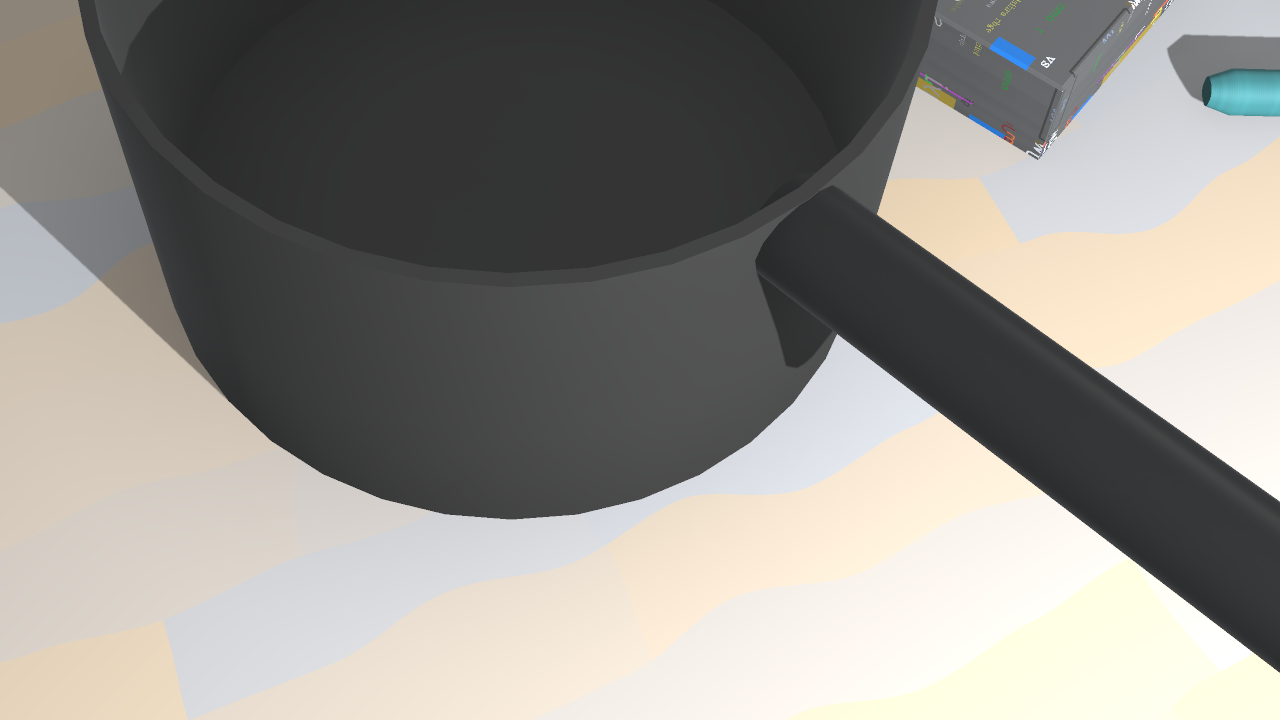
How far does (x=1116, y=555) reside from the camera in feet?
1.432

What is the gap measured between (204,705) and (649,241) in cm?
14.7

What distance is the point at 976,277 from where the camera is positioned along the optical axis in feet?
1.552

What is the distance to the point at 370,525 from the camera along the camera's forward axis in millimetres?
431

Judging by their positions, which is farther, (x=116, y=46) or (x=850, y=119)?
(x=850, y=119)

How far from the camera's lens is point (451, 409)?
0.392 meters

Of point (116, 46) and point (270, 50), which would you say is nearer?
point (116, 46)

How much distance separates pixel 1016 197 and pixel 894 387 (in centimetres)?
6.4

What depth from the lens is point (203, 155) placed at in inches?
18.73

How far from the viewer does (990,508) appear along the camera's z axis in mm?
441

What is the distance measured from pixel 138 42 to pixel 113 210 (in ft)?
0.181

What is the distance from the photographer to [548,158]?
48.0 cm

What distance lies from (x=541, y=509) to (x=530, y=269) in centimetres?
6.2

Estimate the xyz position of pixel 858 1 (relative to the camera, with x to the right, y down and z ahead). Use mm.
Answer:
(49, -81, 451)

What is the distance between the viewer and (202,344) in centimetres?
43.5

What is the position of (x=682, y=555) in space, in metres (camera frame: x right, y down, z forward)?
(0.009, 0.042, 0.431)

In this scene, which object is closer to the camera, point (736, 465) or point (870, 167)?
point (870, 167)

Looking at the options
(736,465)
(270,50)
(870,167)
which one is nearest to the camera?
(870,167)

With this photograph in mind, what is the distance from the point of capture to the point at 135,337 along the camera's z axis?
453mm

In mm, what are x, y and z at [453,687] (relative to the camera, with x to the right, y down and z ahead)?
(-38, 68, 413)

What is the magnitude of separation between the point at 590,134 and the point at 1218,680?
191mm

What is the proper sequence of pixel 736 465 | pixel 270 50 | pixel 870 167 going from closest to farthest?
1. pixel 870 167
2. pixel 736 465
3. pixel 270 50

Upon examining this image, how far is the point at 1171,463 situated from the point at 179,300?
215mm
